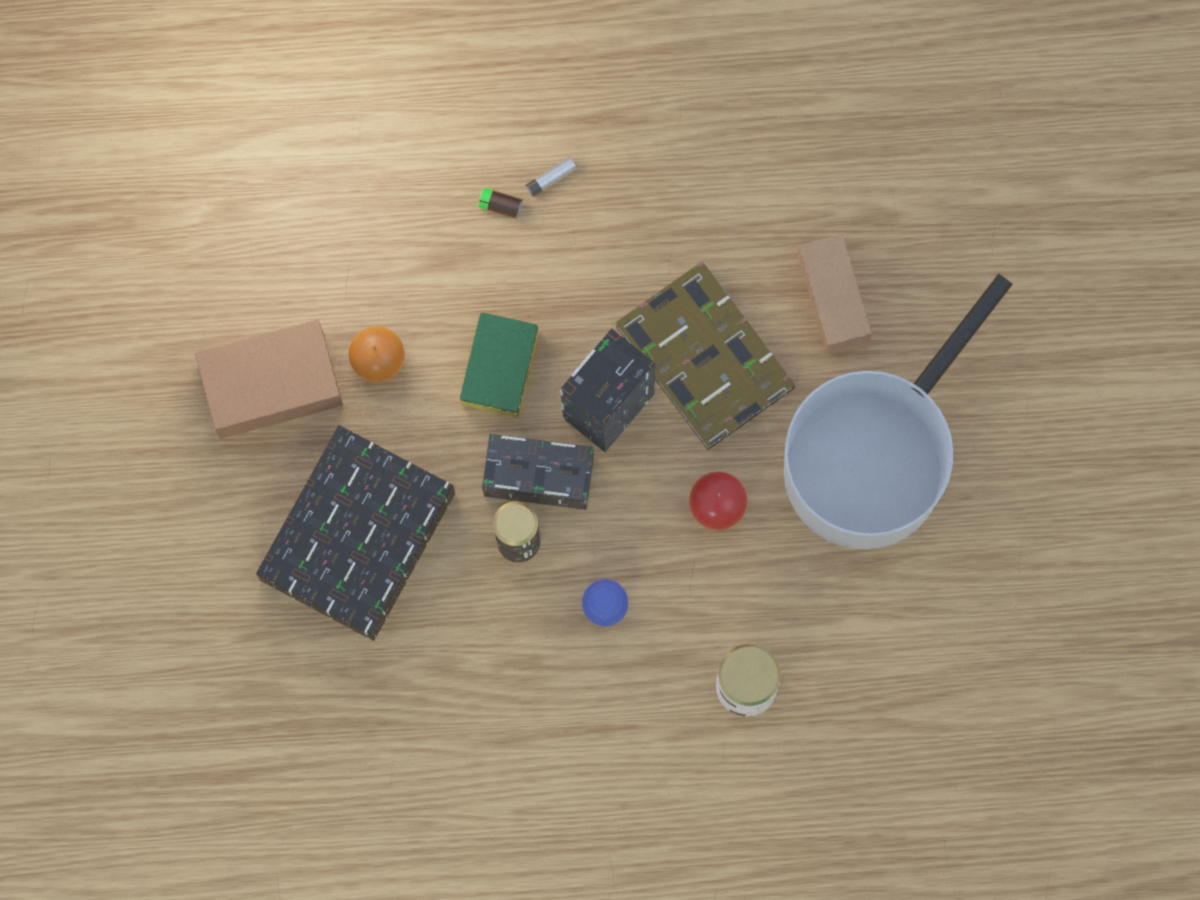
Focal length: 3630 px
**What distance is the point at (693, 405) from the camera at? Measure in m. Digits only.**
4.43

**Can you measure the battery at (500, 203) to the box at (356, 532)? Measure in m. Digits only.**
0.45

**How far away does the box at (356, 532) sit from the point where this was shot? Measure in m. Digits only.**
4.36

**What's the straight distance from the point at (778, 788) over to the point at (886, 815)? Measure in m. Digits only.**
0.13

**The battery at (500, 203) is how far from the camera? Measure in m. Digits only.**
4.47

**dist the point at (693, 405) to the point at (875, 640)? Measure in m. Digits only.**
0.36

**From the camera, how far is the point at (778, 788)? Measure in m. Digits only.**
4.36

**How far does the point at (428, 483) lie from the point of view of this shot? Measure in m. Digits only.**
4.37

